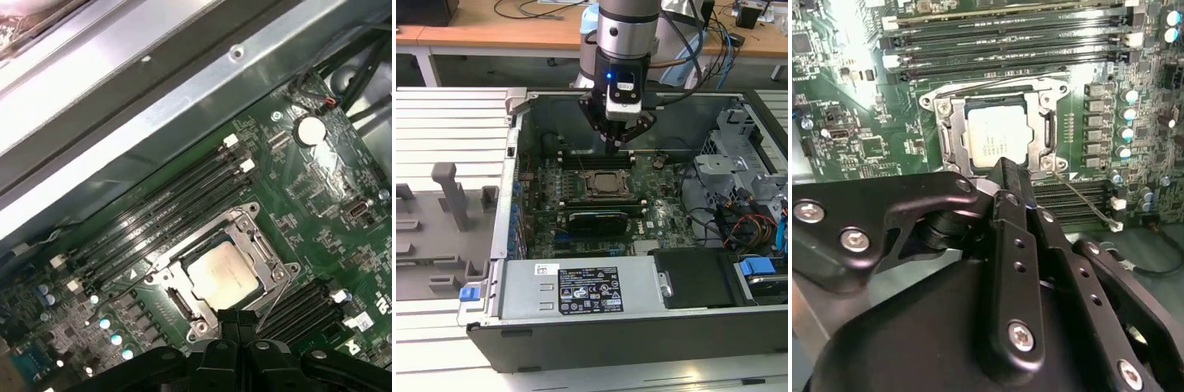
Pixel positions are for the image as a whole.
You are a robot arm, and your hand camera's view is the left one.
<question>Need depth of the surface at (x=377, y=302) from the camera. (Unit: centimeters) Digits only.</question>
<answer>24.4</answer>
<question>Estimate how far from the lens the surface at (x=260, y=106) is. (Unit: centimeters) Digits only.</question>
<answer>24.1</answer>
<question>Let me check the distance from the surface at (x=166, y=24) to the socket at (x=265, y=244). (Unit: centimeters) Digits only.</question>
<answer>19.4</answer>
